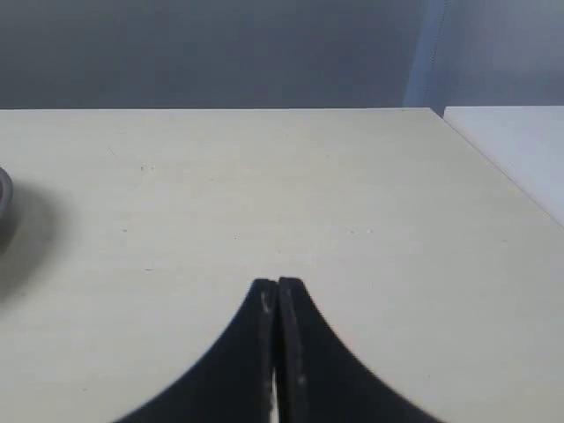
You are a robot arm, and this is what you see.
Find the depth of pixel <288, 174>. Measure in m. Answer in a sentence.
The camera sees pixel <288, 174> at a depth of 0.529 m.
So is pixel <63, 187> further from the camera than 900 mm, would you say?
no
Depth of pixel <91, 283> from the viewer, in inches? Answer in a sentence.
The estimated depth of pixel <91, 283> from the camera is 14.5 in.
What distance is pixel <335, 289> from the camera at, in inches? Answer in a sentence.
Pixel <335, 289> has a depth from the camera of 14.7 in.
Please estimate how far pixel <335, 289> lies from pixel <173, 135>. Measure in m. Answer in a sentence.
Pixel <173, 135> lies at a distance from pixel <335, 289> of about 0.344 m.
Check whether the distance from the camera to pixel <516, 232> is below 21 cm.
no
